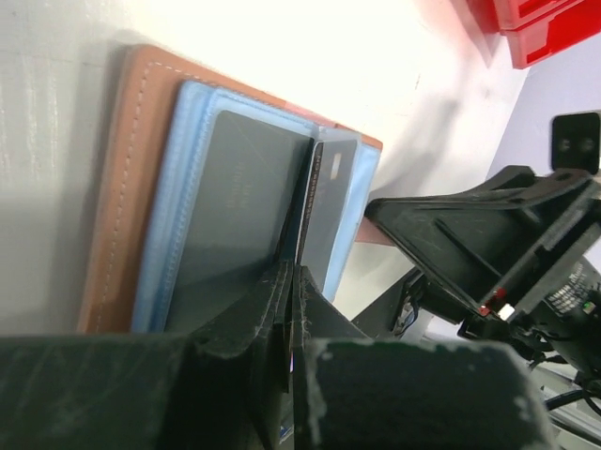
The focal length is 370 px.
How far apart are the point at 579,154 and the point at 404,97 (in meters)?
0.134

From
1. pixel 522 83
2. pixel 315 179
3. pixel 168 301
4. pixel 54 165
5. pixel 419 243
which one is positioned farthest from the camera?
pixel 522 83

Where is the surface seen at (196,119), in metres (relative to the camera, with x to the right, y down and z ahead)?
(-0.028, -0.028, 0.095)

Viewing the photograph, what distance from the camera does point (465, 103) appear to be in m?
0.340

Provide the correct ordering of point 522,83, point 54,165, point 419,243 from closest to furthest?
point 54,165
point 419,243
point 522,83

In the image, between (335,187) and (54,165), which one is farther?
(335,187)

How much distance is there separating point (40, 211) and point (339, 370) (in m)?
0.078

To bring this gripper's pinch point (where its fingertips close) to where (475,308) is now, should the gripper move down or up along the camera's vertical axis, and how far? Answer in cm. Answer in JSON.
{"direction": "down", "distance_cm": 3.1}

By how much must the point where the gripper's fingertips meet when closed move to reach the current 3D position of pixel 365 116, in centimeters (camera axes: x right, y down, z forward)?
(3.6, -7.3, 3.7)

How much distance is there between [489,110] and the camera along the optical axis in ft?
1.468

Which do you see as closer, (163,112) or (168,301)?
(163,112)

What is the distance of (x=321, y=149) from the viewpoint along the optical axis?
0.151m

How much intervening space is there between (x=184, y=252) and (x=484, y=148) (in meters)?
0.523

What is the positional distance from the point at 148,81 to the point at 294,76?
0.190 feet

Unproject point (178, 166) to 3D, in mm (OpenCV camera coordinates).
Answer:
(-33, -17, 97)

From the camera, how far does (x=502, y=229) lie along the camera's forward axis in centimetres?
22.0

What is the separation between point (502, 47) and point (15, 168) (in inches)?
17.20

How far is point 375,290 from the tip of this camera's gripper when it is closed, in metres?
0.204

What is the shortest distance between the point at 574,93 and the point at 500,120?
0.174 meters

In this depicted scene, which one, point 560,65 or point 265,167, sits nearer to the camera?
point 265,167

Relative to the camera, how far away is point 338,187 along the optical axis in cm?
17.7

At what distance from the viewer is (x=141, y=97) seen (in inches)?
3.40

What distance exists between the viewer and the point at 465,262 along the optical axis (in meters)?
0.223

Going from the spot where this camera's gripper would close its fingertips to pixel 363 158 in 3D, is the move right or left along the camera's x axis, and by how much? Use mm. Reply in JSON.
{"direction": "right", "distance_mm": 35}

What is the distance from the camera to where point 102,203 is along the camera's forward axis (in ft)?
0.291

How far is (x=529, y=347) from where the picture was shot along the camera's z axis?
39.6 cm

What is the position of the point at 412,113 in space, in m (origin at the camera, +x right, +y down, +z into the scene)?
(0.070, -0.075, 0.239)
